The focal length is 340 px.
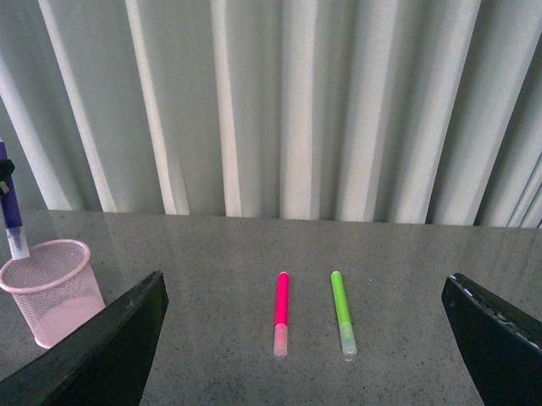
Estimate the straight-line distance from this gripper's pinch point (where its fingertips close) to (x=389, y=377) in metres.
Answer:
0.330

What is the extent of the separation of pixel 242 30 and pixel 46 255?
40.7cm

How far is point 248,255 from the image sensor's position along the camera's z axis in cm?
55.9

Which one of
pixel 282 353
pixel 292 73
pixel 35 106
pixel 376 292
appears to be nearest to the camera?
pixel 282 353

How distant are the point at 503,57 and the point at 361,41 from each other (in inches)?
8.19

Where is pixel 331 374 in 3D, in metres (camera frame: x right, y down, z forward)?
(0.066, 0.183, 0.367)

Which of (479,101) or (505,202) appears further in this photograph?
(505,202)

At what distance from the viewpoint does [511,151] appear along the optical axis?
57.3 cm

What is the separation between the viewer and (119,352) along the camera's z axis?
75mm

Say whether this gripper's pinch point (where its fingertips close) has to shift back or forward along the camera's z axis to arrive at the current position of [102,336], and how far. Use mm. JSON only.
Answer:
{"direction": "back", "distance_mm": 29}

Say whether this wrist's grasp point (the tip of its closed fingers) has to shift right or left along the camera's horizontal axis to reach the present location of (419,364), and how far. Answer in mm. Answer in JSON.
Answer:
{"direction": "right", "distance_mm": 158}

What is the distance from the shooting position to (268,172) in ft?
2.158

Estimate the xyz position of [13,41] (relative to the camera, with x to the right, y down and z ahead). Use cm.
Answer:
(-40.7, -26.1, 52.8)

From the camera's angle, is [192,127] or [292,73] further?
[192,127]

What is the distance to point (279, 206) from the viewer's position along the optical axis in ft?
2.259

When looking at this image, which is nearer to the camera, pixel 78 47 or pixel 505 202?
pixel 78 47

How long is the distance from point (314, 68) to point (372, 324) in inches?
14.70

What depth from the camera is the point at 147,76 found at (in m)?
0.524

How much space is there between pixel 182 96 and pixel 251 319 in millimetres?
385

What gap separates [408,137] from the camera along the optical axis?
0.588m

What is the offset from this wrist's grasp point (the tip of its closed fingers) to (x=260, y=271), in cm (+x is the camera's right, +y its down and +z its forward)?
(-2.5, 7.7, 42.0)

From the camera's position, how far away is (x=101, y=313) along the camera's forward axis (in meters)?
0.079

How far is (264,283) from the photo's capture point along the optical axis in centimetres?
49.6

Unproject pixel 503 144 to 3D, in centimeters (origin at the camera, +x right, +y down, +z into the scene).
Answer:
(40.3, -11.0, 58.1)

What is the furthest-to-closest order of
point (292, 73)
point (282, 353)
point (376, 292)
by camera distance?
point (292, 73) > point (376, 292) > point (282, 353)

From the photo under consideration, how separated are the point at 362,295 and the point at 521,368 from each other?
418 millimetres

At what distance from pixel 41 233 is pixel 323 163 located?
21.29 inches
